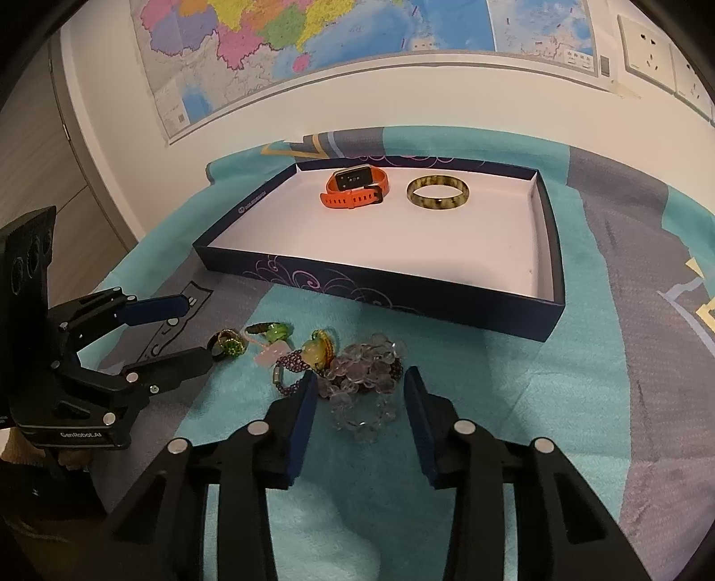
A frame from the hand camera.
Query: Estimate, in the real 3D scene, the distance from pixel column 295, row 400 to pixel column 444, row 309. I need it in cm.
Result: Roughly 9.2 centimetres
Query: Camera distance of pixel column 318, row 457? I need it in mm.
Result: Roughly 116 millimetres
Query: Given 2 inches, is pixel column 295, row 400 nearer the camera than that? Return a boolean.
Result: False
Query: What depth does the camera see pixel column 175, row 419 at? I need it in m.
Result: Roughly 0.141 metres
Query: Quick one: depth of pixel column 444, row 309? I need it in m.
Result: Roughly 0.145 metres
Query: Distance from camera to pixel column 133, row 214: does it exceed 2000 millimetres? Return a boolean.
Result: False
